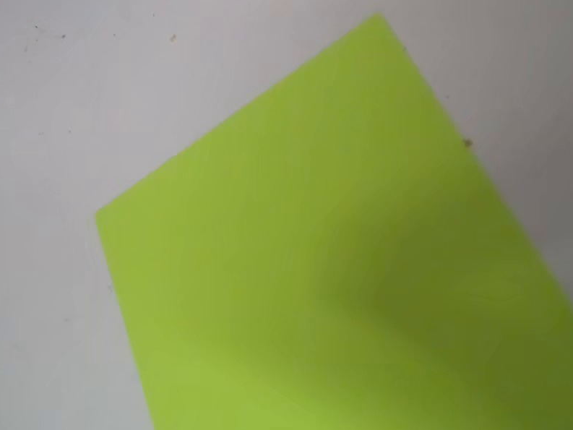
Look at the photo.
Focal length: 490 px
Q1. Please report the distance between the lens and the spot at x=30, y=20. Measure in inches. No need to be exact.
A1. It's roughly 8 in from the lens.

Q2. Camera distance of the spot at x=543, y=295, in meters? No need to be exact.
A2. I'd say 0.13 m.

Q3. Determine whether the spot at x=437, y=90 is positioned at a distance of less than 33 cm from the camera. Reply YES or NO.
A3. YES

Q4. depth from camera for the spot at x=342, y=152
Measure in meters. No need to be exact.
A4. 0.15 m, roughly.

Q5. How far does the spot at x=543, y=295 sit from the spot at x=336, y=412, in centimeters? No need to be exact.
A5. About 6 cm apart.

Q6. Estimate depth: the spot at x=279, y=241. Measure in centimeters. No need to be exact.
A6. It's 15 cm away.

